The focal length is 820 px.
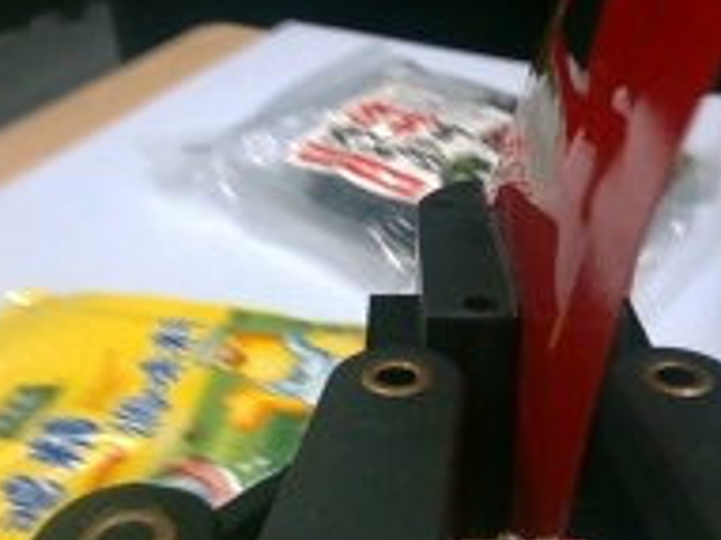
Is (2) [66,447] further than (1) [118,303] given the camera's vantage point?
No

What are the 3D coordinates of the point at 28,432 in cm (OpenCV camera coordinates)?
(-11.6, 5.7, 29.9)

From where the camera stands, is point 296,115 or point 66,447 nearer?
point 66,447

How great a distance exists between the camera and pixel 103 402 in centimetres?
31.1

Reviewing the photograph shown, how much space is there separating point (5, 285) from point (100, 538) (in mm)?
366

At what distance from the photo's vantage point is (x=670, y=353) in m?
0.079

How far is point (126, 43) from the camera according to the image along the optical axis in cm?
157.4

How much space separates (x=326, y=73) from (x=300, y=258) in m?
0.215

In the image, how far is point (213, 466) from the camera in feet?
0.884

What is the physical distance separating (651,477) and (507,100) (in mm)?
421

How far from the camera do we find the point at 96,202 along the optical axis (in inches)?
17.89

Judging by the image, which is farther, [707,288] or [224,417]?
[707,288]

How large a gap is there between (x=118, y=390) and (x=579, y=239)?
0.272 meters

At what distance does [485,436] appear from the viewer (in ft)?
0.280

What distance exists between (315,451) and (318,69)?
21.17 inches

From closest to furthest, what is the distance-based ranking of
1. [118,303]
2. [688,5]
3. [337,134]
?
[688,5]
[118,303]
[337,134]

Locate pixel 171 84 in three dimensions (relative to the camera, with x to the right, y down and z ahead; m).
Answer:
(-0.131, -0.131, 0.598)

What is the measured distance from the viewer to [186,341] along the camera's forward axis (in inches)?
12.88

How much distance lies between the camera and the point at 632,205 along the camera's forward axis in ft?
0.200

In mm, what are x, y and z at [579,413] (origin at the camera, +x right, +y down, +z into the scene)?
(19, 13, 70)

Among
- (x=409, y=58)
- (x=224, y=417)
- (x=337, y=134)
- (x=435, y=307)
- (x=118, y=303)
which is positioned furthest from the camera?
(x=409, y=58)

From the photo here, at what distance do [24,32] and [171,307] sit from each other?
249.7 centimetres

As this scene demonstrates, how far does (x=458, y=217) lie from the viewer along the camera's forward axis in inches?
4.29
